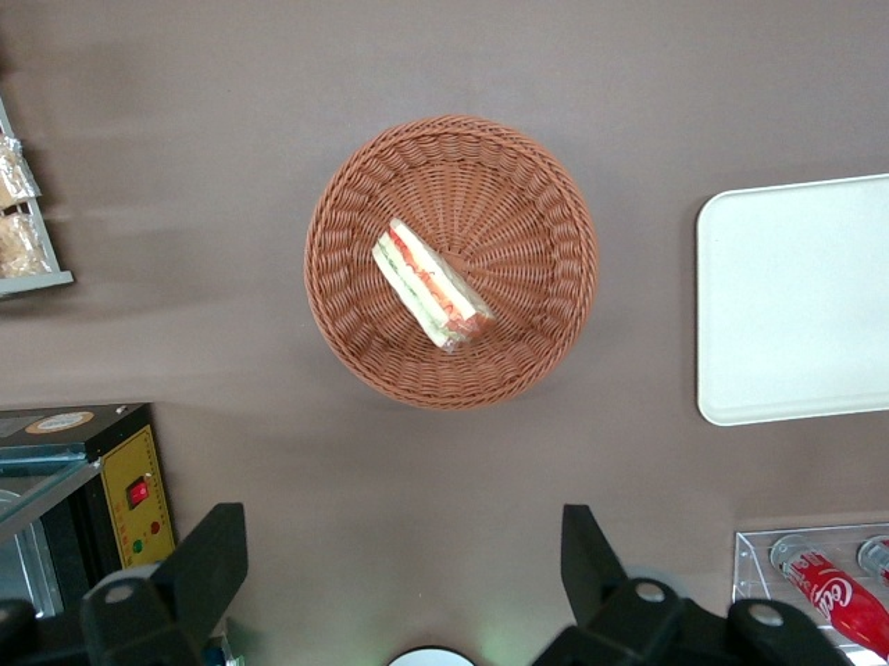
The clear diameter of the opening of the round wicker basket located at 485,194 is 28 centimeters.
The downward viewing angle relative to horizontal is 78°.
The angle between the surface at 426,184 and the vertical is 87°.
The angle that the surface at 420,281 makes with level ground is 41°.
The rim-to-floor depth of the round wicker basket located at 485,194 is 5 centimeters.
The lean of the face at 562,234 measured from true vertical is 33°.
